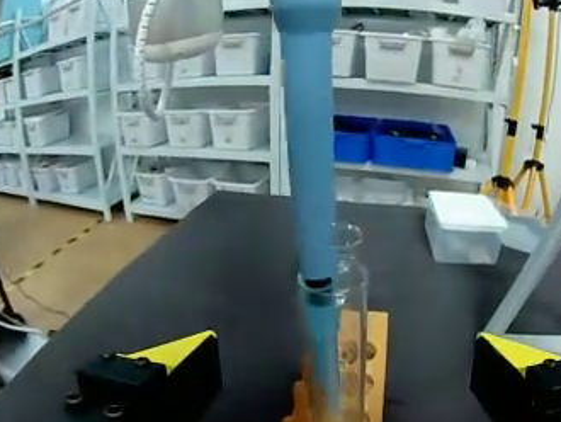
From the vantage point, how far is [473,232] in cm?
44.5

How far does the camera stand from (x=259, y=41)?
1.801 meters

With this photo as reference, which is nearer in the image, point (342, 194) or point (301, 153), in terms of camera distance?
point (301, 153)

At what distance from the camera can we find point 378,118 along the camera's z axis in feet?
7.185

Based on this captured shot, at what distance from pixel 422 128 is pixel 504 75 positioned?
61.3 cm

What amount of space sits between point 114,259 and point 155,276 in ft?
5.780

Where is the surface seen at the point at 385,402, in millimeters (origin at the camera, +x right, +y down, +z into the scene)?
(85, 169, 273)

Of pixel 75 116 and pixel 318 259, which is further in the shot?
pixel 75 116

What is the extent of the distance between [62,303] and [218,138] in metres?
1.272

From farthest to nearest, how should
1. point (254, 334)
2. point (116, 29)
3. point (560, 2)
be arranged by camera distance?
1. point (116, 29)
2. point (560, 2)
3. point (254, 334)

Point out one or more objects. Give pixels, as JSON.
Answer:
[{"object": "clear test tube", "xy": [339, 361]}]

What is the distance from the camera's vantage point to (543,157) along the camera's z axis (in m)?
1.898

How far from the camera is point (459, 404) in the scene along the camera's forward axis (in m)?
0.254

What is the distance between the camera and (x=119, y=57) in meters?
2.276

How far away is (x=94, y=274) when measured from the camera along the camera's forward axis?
73.18 inches

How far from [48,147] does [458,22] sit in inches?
124.88

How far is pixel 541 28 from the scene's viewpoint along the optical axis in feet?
5.169

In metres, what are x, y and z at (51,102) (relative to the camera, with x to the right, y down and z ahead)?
(-2.275, -1.010, 2.861)
